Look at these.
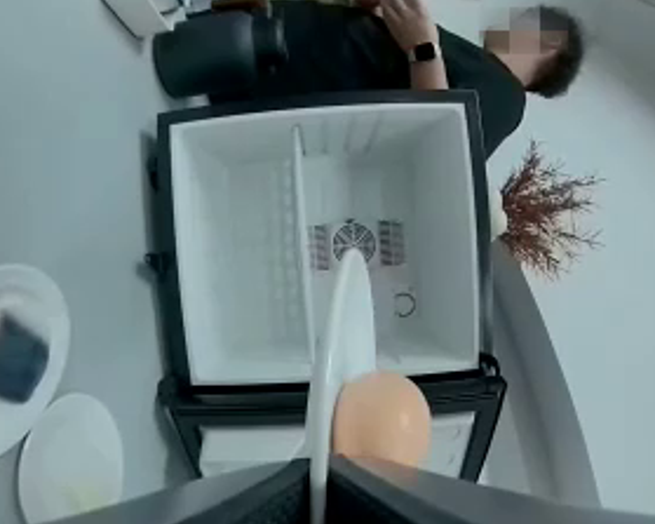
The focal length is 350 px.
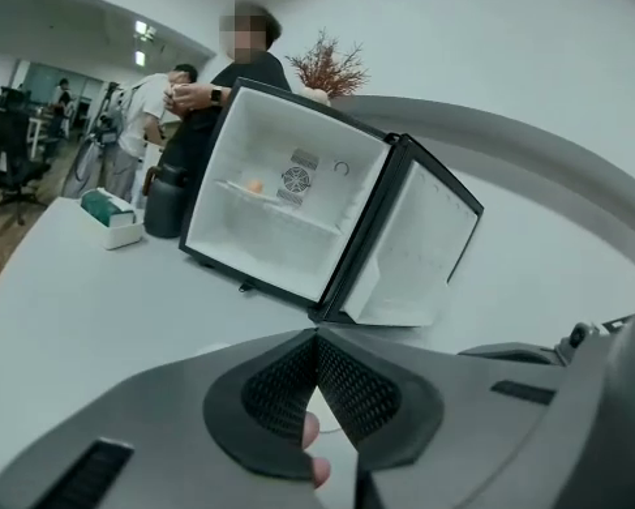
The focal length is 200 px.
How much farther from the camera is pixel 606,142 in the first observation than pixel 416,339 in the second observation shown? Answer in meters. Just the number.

0.634

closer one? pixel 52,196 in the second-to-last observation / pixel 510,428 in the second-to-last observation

pixel 52,196 in the second-to-last observation

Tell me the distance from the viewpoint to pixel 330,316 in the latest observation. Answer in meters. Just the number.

0.469

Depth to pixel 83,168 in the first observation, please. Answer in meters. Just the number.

0.344

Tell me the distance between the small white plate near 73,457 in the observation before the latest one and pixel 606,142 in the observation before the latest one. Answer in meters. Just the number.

1.832

